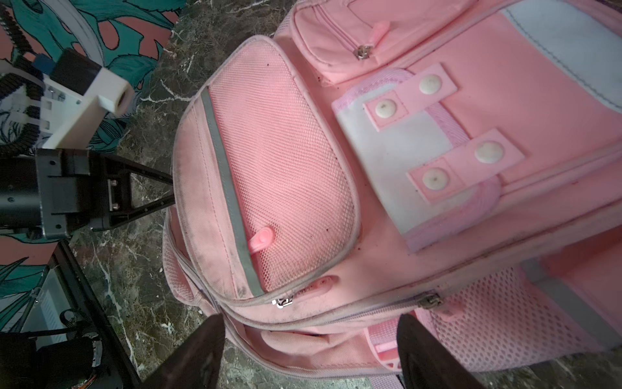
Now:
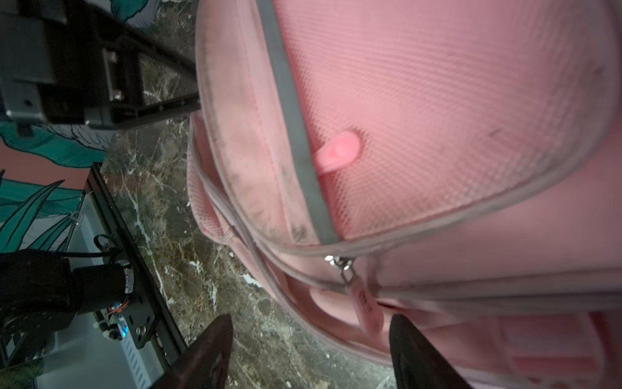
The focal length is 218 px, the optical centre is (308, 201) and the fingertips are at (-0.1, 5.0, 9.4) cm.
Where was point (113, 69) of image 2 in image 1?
[113, 189]
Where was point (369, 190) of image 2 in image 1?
[279, 261]
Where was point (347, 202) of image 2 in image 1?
[268, 269]
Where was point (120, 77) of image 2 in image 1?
[117, 193]
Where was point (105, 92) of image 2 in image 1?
[107, 206]
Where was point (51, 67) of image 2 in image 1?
[78, 202]
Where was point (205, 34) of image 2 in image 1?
[179, 160]
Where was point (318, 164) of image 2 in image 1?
[250, 247]
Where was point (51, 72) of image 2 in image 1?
[77, 205]
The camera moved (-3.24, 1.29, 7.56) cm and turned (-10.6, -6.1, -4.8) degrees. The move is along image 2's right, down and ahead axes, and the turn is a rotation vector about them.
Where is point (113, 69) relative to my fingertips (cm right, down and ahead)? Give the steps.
In image 1: (113, 189)
Lens distortion: small, but non-square pixels can throw off triangulation
Estimated depth: about 13.9 cm
Right of the camera: about -12.4 cm
Down from the camera: about -7.9 cm
From the fingertips = (right, down, depth) - fingertips = (-12.4, -7.9, 13.9) - (-0.1, 5.0, 9.4) = (-12.3, -12.9, 4.5) cm
If I closed now, would that point be between the fingertips? no
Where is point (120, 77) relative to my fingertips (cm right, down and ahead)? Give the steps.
In image 1: (117, 193)
Lens distortion: small, but non-square pixels can throw off triangulation
Estimated depth: about 14.2 cm
Right of the camera: about -12.3 cm
Down from the camera: about -7.6 cm
From the fingertips = (right, down, depth) - fingertips = (-12.3, -7.6, 14.2) - (-0.1, 5.0, 9.4) = (-12.2, -12.6, 4.8) cm
If I closed now, would that point be between the fingertips? no
